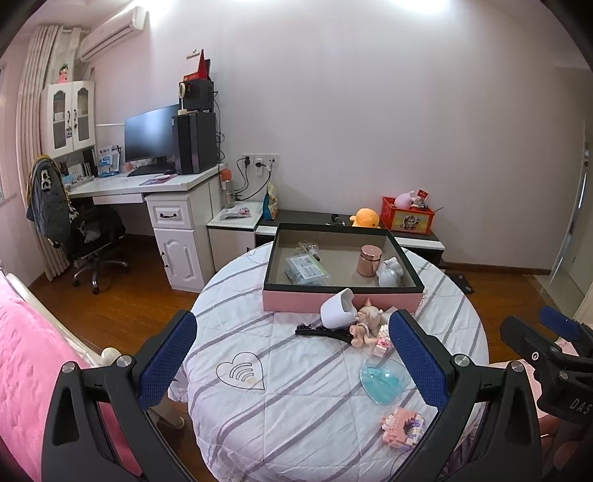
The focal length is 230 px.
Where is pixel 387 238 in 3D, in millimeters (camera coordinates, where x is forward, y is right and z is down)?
(557, 230, -7)

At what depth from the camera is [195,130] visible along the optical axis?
1.105 metres

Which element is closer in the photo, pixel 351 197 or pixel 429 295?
pixel 429 295

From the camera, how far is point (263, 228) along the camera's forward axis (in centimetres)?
137.0

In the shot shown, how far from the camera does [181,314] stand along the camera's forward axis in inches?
3.65

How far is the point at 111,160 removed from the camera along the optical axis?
1.503 metres

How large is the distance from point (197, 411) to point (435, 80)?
1.924 meters

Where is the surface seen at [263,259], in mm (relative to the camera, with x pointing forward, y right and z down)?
(524, -76, 41)

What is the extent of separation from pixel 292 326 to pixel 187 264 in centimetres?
113.9

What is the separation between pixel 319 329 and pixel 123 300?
154.1cm

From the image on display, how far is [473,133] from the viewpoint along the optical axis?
1203mm

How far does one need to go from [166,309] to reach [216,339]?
1.173m

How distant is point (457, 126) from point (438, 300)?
1.509 meters

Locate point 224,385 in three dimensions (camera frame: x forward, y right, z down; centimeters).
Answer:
(25.1, -9.4, 18.9)

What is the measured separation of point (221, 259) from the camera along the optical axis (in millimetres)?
1439

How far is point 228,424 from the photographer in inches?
8.09

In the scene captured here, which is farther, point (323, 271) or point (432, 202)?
point (432, 202)

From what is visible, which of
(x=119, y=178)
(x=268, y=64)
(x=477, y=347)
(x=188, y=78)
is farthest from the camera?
(x=119, y=178)

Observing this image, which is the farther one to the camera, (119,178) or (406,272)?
(119,178)

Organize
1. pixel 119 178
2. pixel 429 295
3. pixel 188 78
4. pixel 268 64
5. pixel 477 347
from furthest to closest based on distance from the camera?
1. pixel 119 178
2. pixel 268 64
3. pixel 188 78
4. pixel 429 295
5. pixel 477 347

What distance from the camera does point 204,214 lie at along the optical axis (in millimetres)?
1288

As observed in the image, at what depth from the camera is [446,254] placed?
5.465ft

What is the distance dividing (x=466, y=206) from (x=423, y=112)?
0.801m
